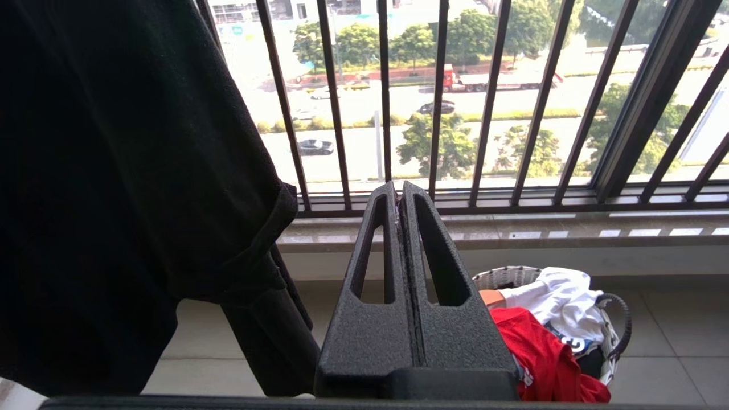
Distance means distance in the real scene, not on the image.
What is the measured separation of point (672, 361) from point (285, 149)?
1273mm

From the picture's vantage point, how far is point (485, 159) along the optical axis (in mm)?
1050

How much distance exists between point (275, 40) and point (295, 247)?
1.943 ft

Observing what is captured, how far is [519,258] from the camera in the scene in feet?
3.743

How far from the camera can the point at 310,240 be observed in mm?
1138

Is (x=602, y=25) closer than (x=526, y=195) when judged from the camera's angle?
Yes

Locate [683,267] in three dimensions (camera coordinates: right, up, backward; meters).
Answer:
(1.003, -0.183, -1.146)

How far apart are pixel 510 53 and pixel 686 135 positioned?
20.87 inches

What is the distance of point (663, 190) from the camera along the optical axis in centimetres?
109.6

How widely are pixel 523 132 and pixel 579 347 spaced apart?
538 mm

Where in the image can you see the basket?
(507, 275)

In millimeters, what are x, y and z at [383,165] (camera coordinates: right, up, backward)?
(57, 127, -1057)

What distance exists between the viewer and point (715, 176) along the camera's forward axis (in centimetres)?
107.7

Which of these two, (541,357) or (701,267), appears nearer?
(541,357)

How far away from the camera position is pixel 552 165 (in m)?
1.068

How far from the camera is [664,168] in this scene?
100.3cm

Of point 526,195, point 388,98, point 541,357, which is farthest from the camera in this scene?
point 526,195

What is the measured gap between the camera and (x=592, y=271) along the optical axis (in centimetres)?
118.2
